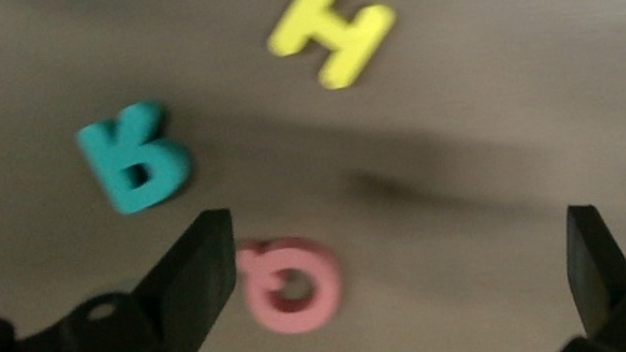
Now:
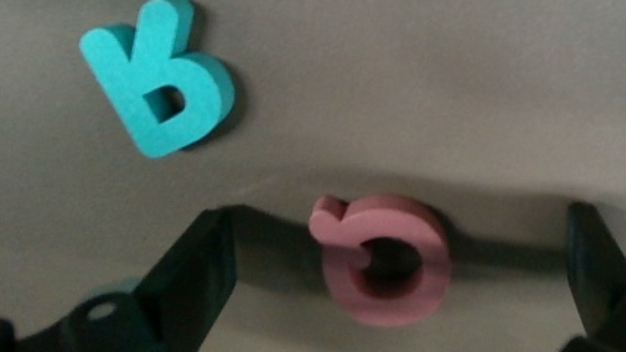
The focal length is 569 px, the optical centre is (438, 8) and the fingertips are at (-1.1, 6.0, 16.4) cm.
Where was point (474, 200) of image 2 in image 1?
[358, 242]
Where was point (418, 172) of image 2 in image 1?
[317, 221]
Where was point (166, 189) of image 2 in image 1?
[136, 236]
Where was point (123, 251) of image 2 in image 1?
[103, 282]
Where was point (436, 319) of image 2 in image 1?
[332, 328]
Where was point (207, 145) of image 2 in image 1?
[166, 205]
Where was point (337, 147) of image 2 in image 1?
[259, 204]
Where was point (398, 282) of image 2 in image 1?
[301, 301]
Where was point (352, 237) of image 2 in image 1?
[268, 268]
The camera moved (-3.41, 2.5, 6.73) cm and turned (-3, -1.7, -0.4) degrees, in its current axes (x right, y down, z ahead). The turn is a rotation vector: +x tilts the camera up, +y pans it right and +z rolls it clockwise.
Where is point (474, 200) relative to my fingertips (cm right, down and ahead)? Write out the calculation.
Same point in image 1: (358, 242)
Lens distortion: small
Corrected for the turn = (358, 242) rotated by (3, 1.7, 0.4) degrees = (375, 207)
Disparity in x = 375 - 474 = -99 px
Pixels from centre = 375 - 438 = -63 px
Depth = (focal length * move right - pixels from centre * move ahead) / disparity = (569 * (-3.41) - (-63) * 6.73) / (-99) = (-1940.29 - (-423.99)) / (-99) = -1516.3 / (-99) = 15.3 cm
Right of the camera = (x - centre x) * depth / focal length = (474 - 438) * 15.3 / 569 = 1.0 cm
Down from the camera = (y - centre y) * depth / focal length = (200 - 8) * 15.3 / 569 = 5.2 cm
Offset = (right, down, depth) - fingertips = (1.0, 5.2, 15.3) - (-1.1, 6.0, 16.4) = (2.1, -0.8, -1.1) cm
Would closing now pinch that exact spot? maybe
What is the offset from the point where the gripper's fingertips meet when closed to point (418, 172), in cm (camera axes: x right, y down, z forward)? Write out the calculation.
Same point in image 1: (317, 221)
Lens distortion: small
Corrected for the turn = (317, 221) rotated by (3, 1.7, 0.4) degrees = (335, 186)
Disparity in x = 335 - 418 = -83 px
Pixels from centre = 335 - 438 = -103 px
Depth = (focal length * move right - pixels from centre * move ahead) / disparity = (569 * (-3.41) - (-103) * 6.73) / (-83) = (-1940.29 - (-693.19)) / (-83) = -1247.1 / (-83) = 15.0 cm
Right of the camera = (x - centre x) * depth / focal length = (418 - 438) * 15.0 / 569 = -0.5 cm
Down from the camera = (y - centre y) * depth / focal length = (172 - 8) * 15.0 / 569 = 4.3 cm
Offset = (right, down, depth) - fingertips = (-0.5, 4.3, 15.0) - (-1.1, 6.0, 16.4) = (0.6, -1.7, -1.4) cm
Would closing now pinch that exact spot? maybe
